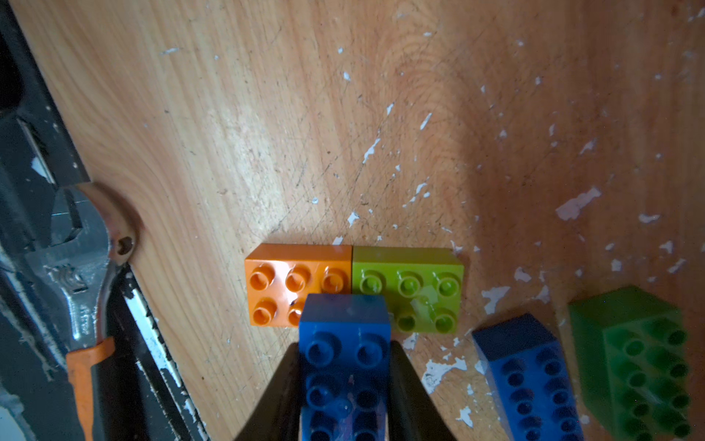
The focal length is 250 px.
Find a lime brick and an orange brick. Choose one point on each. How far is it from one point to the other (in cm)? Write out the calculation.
Lime brick: pixel (417, 276), depth ≈ 10.8 cm
Orange brick: pixel (287, 271), depth ≈ 11.1 cm
Gap in the image plane ≈ 5.8 cm
Depth gap = 11.1 − 10.8 = 0.3 cm
Distance = √(gap in the image plane² + depth gap²) = √(5.8² + 0.3²) = 5.8 cm
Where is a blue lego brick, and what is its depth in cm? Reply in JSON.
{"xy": [520, 351], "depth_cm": 11.2}
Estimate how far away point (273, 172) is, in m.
0.120
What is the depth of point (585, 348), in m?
0.123
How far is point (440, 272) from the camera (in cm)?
10.8
